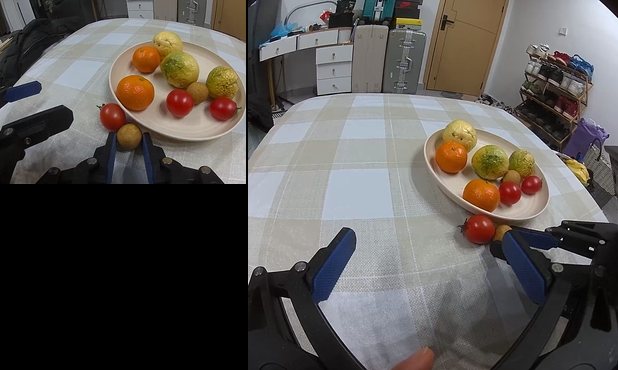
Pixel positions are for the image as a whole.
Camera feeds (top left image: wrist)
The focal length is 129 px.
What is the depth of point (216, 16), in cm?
125.3
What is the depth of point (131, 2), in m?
1.237
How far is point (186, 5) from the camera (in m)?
1.025
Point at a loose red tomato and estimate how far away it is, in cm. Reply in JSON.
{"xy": [112, 117], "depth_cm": 12.4}
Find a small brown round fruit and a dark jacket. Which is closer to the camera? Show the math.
Small brown round fruit: pixel (129, 137), depth ≈ 11.1 cm
Dark jacket: pixel (34, 45), depth ≈ 48.2 cm
Comparison: 11.1 < 48.2
Answer: small brown round fruit
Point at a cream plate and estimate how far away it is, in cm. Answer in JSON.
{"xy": [195, 132], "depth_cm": 12.2}
